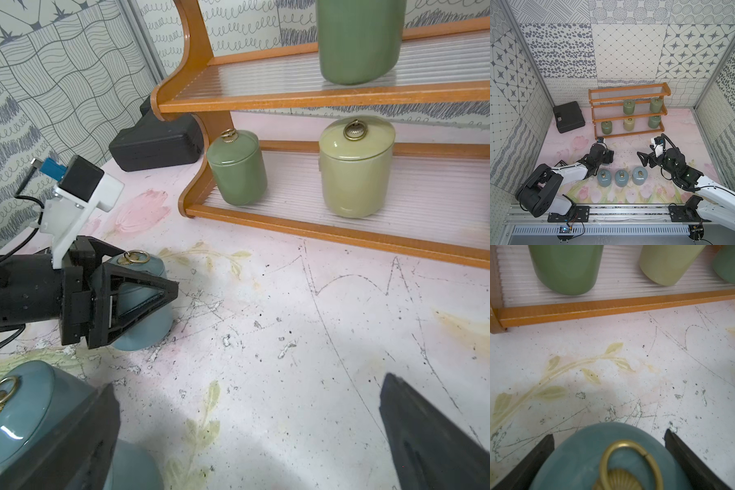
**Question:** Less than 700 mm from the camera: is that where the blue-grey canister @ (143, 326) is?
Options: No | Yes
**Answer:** Yes

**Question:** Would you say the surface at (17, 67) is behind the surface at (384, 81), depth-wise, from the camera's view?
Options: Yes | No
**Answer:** Yes

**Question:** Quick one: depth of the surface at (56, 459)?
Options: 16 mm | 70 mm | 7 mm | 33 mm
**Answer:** 70 mm

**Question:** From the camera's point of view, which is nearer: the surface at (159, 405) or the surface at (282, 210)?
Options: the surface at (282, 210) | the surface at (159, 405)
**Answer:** the surface at (159, 405)

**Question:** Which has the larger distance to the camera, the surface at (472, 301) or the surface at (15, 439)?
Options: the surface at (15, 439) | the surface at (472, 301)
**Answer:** the surface at (472, 301)

